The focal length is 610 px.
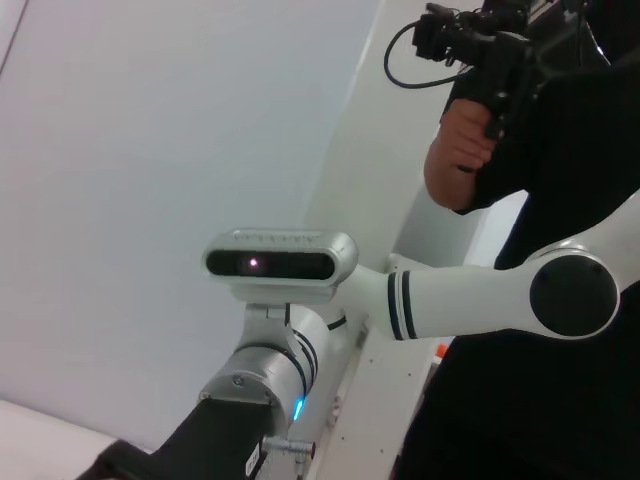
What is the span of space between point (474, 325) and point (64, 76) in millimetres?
553

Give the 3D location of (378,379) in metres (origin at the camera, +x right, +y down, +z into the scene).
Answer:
(0.188, 0.398, 1.767)

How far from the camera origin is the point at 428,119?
1.55 metres

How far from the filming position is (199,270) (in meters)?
0.74

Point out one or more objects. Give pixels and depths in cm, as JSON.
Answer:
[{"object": "person", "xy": [521, 150], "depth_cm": 83.8}]

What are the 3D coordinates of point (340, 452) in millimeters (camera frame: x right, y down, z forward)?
(77, 608, 1769)

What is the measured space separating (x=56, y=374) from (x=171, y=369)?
132 mm

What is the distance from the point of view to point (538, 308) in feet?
1.71

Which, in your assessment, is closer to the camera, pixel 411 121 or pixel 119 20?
pixel 119 20

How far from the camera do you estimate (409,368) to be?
1.74m

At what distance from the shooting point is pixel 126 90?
2.421 feet

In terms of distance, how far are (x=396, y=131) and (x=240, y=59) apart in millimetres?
833

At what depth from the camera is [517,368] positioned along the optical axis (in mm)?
823

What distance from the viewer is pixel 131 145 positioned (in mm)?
736

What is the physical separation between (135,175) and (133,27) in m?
0.18

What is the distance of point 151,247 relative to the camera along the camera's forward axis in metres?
0.73

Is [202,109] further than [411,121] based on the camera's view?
No
